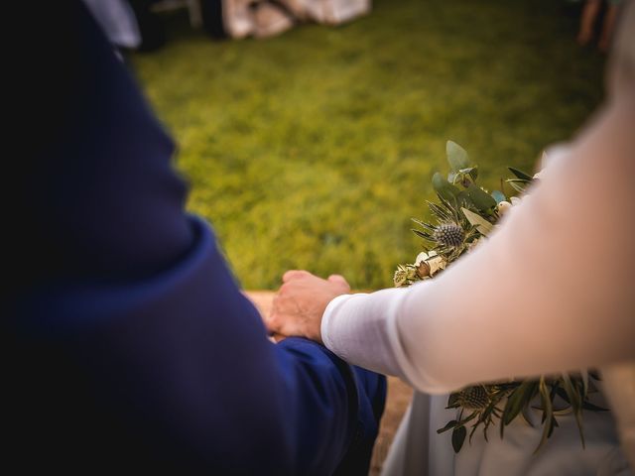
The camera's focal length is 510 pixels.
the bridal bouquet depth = 57 centimeters
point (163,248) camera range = 34 centimeters
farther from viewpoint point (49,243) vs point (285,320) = point (285,320)
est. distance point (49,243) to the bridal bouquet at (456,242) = 42 centimeters
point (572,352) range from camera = 35 centimeters
